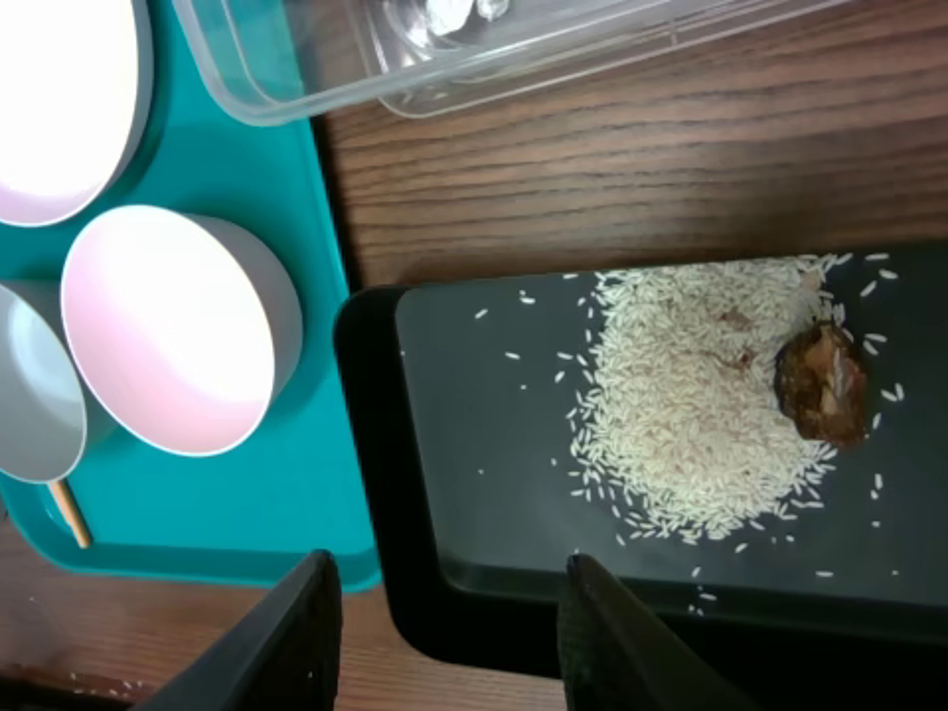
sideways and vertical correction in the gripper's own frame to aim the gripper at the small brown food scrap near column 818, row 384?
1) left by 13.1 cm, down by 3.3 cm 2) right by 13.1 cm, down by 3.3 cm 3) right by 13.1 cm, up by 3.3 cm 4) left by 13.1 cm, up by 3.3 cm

2

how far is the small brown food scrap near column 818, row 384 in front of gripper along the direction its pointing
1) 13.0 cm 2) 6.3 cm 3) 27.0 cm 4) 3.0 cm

1

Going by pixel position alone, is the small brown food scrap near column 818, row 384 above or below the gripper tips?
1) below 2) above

2

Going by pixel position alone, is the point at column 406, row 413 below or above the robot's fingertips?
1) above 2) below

1

